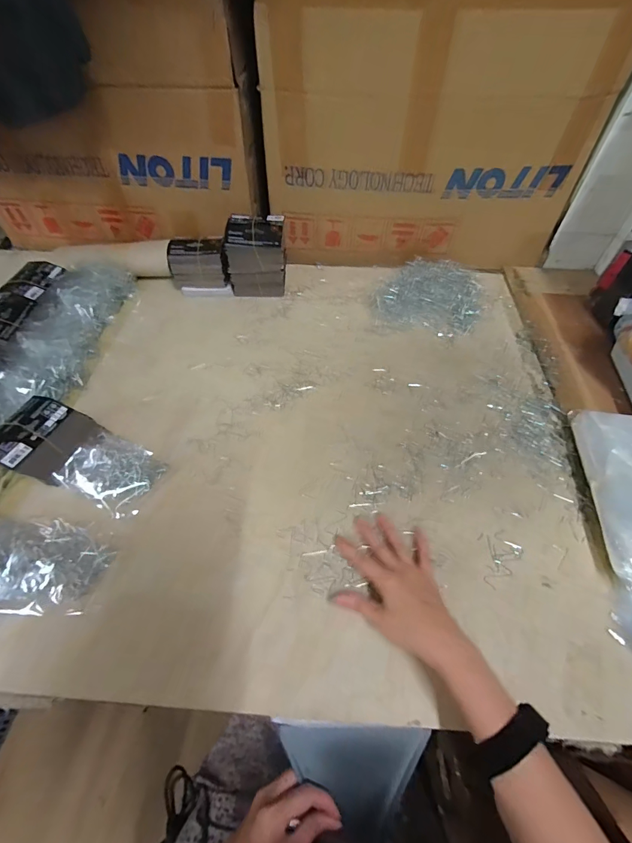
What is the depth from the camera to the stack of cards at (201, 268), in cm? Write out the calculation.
Edge pixels: (167, 265), (224, 265)
Real span across the view ≈ 11.2 cm
Apparent span = 224 - 167 = 57 px
Focal length ≈ 380 px
Depth = focal length × real span / apparent span = 380 × 11.2 / 57 = 74.7 cm
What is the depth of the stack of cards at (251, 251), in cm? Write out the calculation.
Edge pixels: (254, 218), (254, 297)
Real span across the view ≈ 15.0 cm
Apparent span = 297 - 218 = 79 px
Depth = focal length × real span / apparent span = 380 × 15.0 / 79 = 72.2 cm
